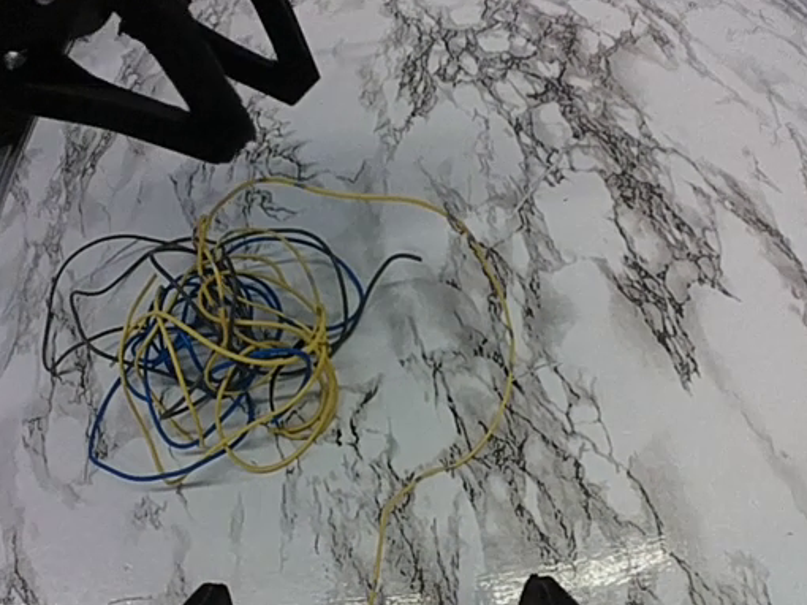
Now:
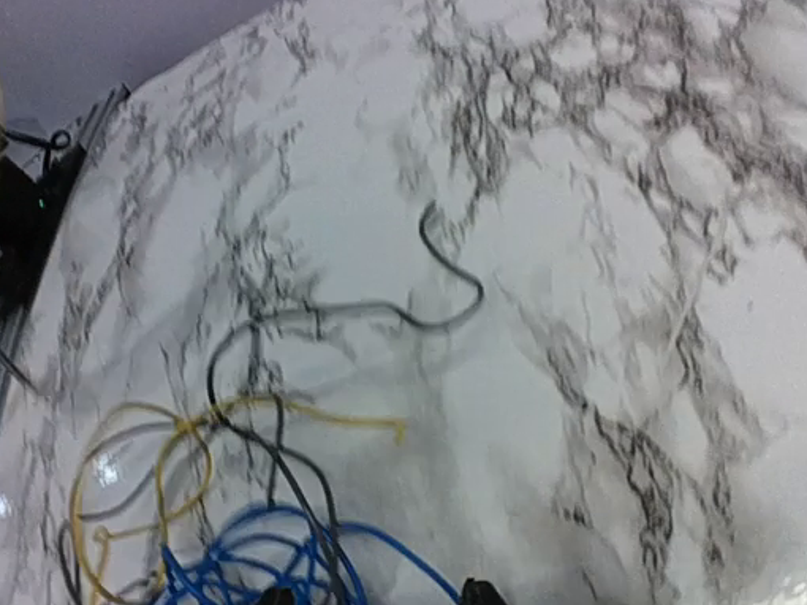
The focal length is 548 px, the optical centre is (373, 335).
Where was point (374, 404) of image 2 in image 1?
[335, 218]
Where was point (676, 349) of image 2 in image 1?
[518, 212]
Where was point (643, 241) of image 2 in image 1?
[509, 157]
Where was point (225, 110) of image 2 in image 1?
[221, 19]
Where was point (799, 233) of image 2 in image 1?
[605, 171]
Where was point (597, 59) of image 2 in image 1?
[508, 49]
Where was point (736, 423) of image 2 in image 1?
[547, 253]
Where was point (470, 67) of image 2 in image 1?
[421, 34]
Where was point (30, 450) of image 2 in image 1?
[33, 248]
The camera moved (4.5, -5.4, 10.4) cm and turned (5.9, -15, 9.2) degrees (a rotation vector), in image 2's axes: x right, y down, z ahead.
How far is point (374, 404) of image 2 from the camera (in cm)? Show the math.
Match in image 1: (335, 218)
Lens distortion: small
With the camera's turn undone = (335, 218) rotated by (-5.9, 15, -9.2) degrees = (465, 271)
Parallax in y = 271 - 404 = -133 px
Pixels from centre = 271 - 335 = -64 px
Depth = (focal length * move down - pixels from centre * move ahead) / parallax = (548 * (-5.4) - (-64) * 10.4) / (-133) = (-2959.2 - (-665.6)) / (-133) = -2293.6 / (-133) = 17.2 cm
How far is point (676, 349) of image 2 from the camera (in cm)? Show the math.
Match in image 1: (518, 212)
Lens distortion: too large to triangulate
Depth ~ 13.3 cm
